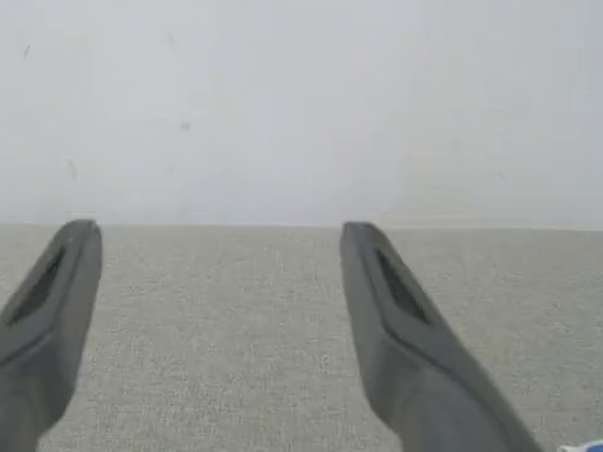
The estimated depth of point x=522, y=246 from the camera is 49.5 cm.
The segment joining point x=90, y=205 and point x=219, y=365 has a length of 37.7 cm.
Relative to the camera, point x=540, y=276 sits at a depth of 45.3 cm.
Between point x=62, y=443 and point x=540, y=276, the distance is 32.4 cm.
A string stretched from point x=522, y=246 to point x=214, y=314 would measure 24.8 cm.
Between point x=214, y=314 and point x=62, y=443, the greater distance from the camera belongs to point x=214, y=314.
